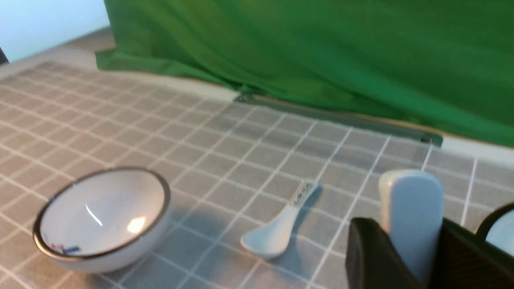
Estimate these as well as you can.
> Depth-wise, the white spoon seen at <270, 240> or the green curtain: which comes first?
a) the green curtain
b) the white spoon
b) the white spoon
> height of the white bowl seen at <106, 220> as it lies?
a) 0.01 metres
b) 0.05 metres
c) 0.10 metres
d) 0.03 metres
b) 0.05 metres
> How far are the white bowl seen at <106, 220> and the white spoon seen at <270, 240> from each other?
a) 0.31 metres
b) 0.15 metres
b) 0.15 metres
